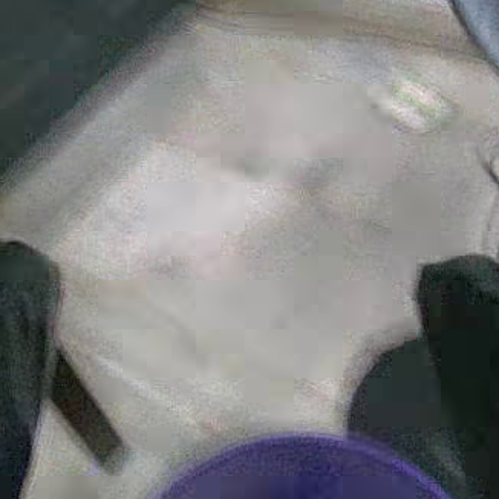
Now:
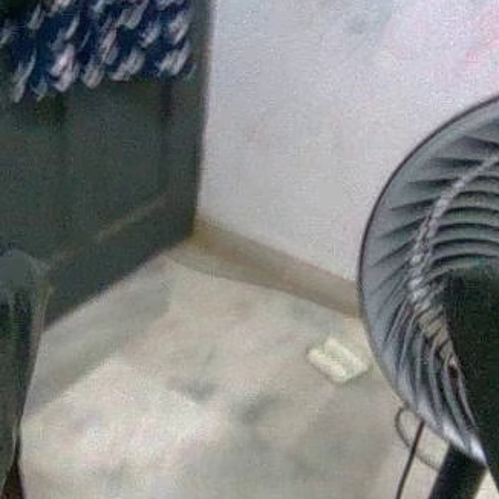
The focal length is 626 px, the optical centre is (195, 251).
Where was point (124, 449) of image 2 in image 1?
[178, 241]
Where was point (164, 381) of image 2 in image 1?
[210, 163]
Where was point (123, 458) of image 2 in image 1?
[178, 251]
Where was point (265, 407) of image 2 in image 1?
[331, 172]
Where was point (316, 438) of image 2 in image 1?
[394, 196]
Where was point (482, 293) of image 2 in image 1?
on the gripper
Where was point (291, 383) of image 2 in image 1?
[359, 139]
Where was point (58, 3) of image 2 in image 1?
out of view
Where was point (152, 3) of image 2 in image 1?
out of view
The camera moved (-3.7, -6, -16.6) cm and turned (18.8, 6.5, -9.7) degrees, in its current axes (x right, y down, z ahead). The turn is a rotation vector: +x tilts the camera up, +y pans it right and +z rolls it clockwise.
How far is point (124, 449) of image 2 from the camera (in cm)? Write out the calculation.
In image 1: (178, 241)
Lens distortion: small
Corrected for the turn = (178, 241) rotated by (-18.8, -6.5, 9.7) degrees = (87, 444)
Parallax in x = 87 - 124 = -37 px
Pixels from centre = 87 - 195 = -108 px
Depth = (focal length × move right - pixels from centre × move ahead) / parallax = (626 × (-3.7) - (-108) × (-16.6)) / (-37) = (-2316.2 - 1792.8) / (-37) = -4109 / (-37) = 111.1 cm
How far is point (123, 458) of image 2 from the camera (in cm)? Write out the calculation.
In image 1: (178, 251)
Lens distortion: small
Corrected for the turn = (178, 251) rotated by (-18.8, -6.5, 9.7) degrees = (85, 455)
Parallax in x = 85 - 123 = -38 px
Pixels from centre = 85 - 195 = -110 px
Depth = (focal length × move right - pixels from centre × move ahead) / parallax = (626 × (-3.7) - (-110) × (-16.6)) / (-38) = (-2316.2 - 1826) / (-38) = -4142.2 / (-38) = 109.0 cm
